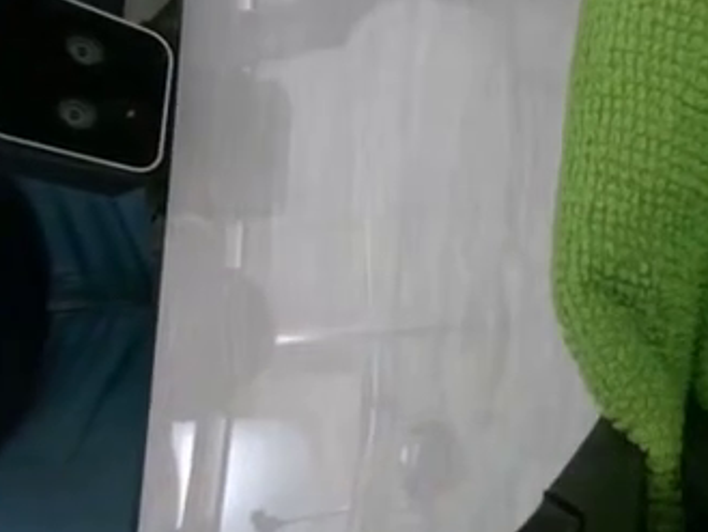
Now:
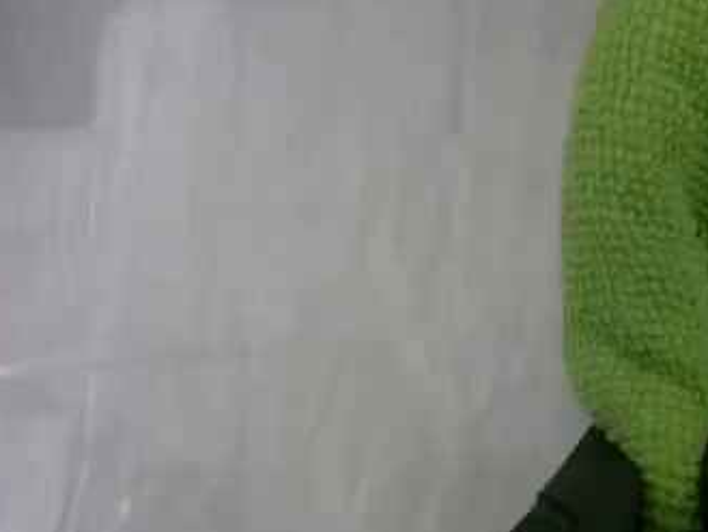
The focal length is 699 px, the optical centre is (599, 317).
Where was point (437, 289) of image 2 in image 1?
[500, 416]
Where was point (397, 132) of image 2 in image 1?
[468, 262]
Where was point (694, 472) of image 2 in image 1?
on the gripper
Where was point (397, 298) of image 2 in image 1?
[467, 420]
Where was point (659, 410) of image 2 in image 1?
moved
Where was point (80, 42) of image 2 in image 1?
[248, 175]
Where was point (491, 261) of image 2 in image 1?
[544, 393]
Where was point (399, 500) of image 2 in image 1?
out of view
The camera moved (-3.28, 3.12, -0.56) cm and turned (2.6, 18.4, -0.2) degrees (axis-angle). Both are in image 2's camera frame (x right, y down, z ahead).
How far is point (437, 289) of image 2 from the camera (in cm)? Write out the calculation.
Match in image 1: (500, 416)
Lens distortion: small
Corrected for the turn = (500, 416) rotated by (-2.6, -18.4, 0.2) degrees = (249, 460)
Disparity in x = 249 - 437 = -188 px
Pixels from centre = 249 - 599 = -350 px
Depth = (focal length × move right - pixels from centre × move ahead) / disparity = (699 × (-3.28) - (-350) × (-0.56)) / (-188) = (-2292.72 - 196) / (-188) = -2488.72 / (-188) = 13.2 cm
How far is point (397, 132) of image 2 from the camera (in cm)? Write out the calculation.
Match in image 1: (468, 262)
Lens distortion: small
Corrected for the turn = (468, 262) rotated by (-2.6, -18.4, 0.2) degrees = (212, 288)
Disparity in x = 212 - 397 = -185 px
Pixels from centre = 212 - 599 = -387 px
Depth = (focal length × move right - pixels from centre × move ahead) / disparity = (699 × (-3.28) - (-387) × (-0.56)) / (-185) = (-2292.72 - 216.72) / (-185) = -2509.44 / (-185) = 13.6 cm
